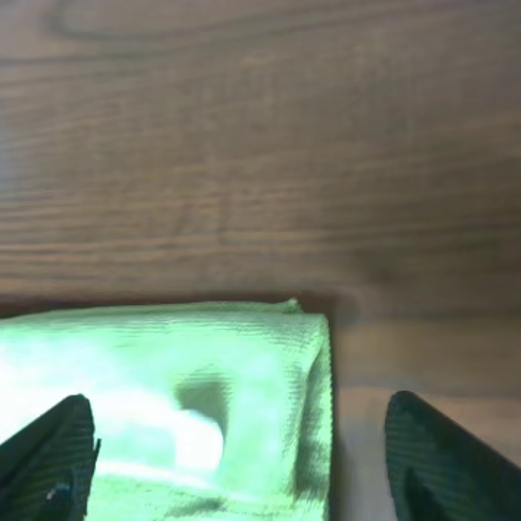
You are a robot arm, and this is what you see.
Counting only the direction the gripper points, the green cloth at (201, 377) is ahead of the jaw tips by 0.07 metres.
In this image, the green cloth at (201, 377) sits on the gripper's left.
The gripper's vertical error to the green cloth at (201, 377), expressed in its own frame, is 0.05 metres down.
